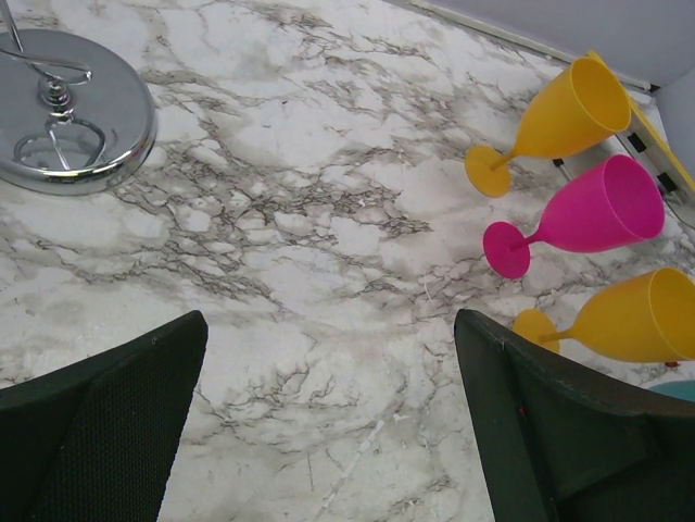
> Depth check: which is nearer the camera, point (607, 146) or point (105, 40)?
point (105, 40)
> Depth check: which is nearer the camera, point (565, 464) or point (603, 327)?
point (565, 464)
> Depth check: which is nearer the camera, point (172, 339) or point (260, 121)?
point (172, 339)
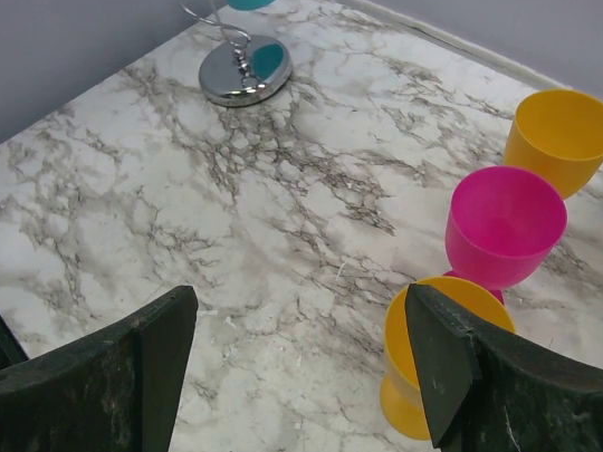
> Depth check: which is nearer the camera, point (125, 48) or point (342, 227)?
point (342, 227)
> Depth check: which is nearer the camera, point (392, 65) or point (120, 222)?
point (120, 222)
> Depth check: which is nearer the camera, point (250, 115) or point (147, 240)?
point (147, 240)
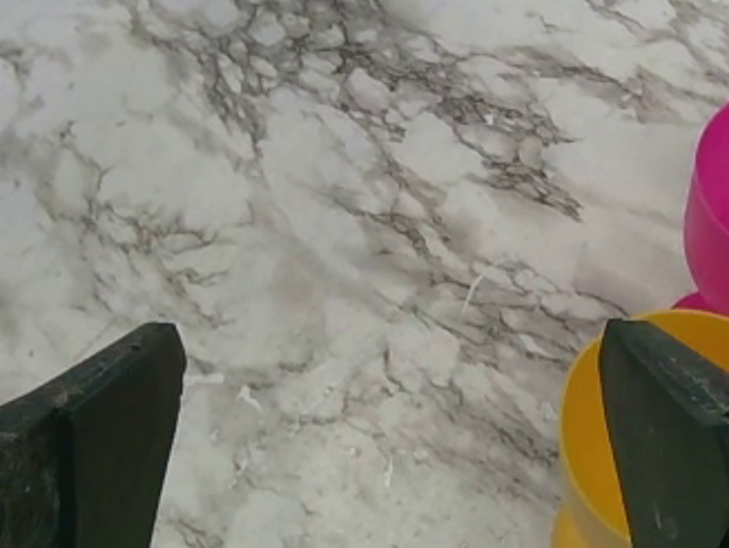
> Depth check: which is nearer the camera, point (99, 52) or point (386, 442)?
point (386, 442)
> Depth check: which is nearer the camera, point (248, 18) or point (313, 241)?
point (313, 241)
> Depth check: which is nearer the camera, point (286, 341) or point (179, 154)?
point (286, 341)
